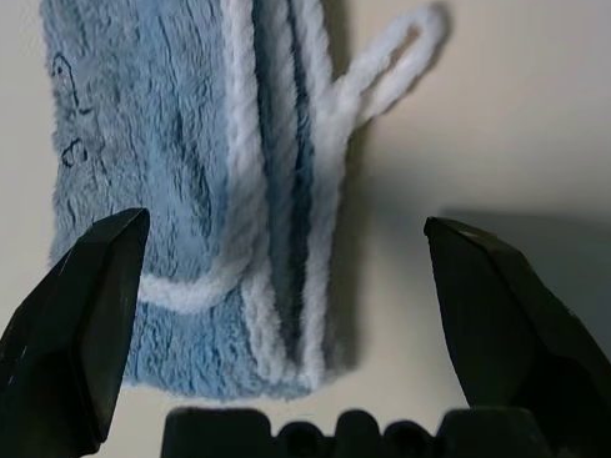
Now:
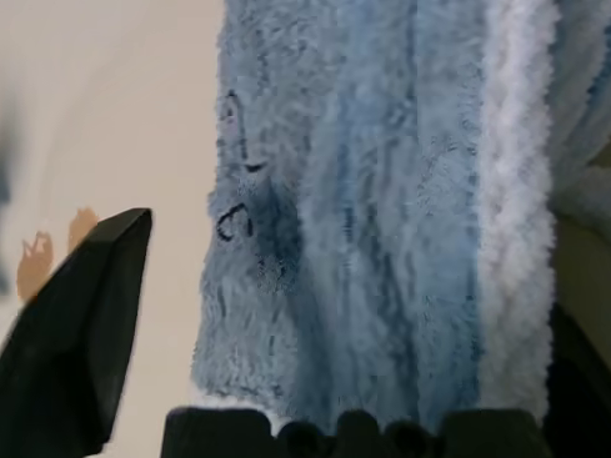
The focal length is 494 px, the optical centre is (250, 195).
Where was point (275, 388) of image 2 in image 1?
hidden
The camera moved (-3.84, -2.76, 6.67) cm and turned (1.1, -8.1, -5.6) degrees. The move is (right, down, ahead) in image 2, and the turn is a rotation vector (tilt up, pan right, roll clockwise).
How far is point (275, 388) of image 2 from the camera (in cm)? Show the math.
Match in image 1: hidden, so can't triangulate
Estimated depth ≈ 11.7 cm
